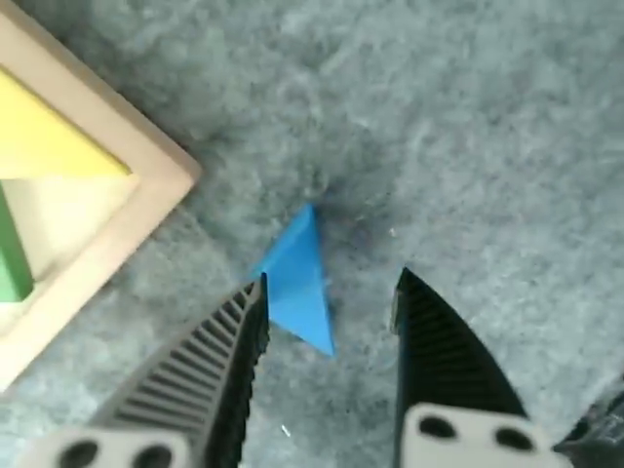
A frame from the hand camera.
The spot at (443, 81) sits 4 inches from the camera.
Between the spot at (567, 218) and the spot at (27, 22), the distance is 6 inches.
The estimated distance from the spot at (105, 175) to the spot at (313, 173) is 2 inches.
